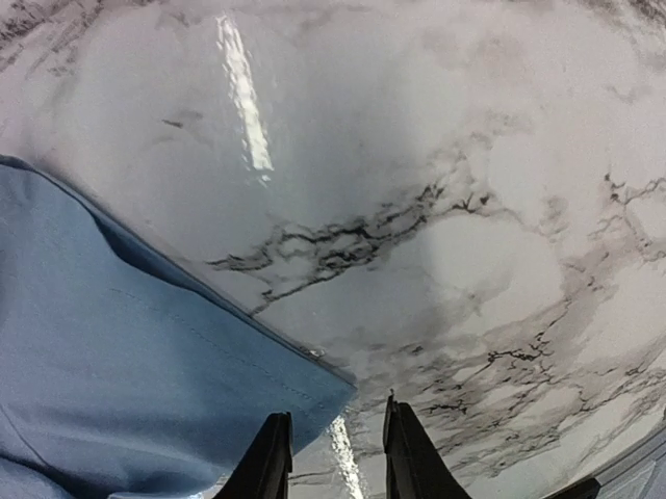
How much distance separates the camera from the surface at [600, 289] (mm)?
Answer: 131 mm
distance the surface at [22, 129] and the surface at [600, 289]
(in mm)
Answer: 257 mm
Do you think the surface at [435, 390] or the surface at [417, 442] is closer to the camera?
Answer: the surface at [417, 442]
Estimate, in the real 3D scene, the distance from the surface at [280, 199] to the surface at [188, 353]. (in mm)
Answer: 68 mm
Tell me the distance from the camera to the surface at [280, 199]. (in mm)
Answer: 114 mm
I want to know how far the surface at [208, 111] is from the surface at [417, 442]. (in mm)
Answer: 111 mm
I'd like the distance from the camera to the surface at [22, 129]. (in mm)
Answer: 100 mm
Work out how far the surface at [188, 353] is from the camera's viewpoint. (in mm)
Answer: 125 mm
